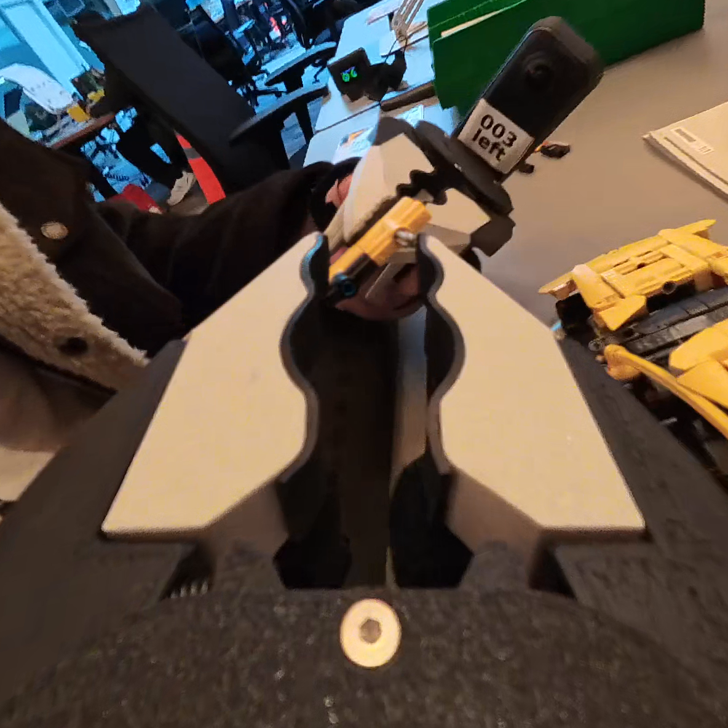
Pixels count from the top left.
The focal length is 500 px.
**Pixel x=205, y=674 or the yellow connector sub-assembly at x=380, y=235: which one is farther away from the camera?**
The yellow connector sub-assembly at x=380, y=235, I'd say.

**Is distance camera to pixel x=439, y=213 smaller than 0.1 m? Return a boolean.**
false

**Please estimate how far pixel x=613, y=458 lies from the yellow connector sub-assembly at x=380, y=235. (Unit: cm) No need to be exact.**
Roughly 11 cm in a straight line.

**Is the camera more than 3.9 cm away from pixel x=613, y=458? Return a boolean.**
true

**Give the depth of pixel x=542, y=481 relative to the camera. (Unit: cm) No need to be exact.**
It's about 7 cm away.

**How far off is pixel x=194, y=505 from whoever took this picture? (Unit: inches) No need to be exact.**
About 3 in from the camera.

